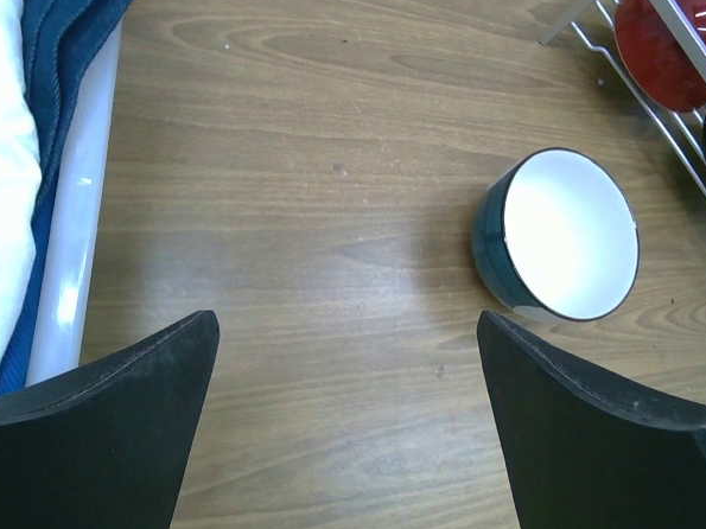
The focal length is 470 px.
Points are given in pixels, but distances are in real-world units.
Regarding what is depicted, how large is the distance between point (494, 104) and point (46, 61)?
0.31m

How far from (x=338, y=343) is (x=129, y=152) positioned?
169 mm

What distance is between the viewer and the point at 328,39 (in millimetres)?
332

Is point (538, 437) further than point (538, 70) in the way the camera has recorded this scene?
No

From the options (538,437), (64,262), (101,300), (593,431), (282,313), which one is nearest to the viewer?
(593,431)

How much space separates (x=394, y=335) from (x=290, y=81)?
0.608 ft

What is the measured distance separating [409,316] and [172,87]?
8.26 inches

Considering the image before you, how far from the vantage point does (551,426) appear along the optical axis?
0.09 meters

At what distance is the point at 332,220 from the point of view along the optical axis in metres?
0.31

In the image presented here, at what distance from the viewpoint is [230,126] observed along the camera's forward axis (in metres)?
0.30

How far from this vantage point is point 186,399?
12.7 centimetres

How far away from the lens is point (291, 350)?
0.926ft

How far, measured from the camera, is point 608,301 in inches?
11.54

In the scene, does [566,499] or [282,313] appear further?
[282,313]

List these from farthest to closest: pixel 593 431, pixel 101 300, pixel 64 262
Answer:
1. pixel 101 300
2. pixel 64 262
3. pixel 593 431

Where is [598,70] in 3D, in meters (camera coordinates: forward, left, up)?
(0.420, -0.228, 0.180)

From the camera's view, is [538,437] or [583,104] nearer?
[538,437]

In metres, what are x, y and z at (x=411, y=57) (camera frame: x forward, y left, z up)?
(0.353, -0.045, 0.159)

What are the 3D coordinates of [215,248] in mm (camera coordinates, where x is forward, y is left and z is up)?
(279, 82, 10)

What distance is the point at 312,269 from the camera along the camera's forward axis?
0.973 feet

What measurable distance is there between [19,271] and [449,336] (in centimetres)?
24.7

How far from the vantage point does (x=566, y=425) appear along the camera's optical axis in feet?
0.28

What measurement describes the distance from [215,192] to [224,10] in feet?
0.42
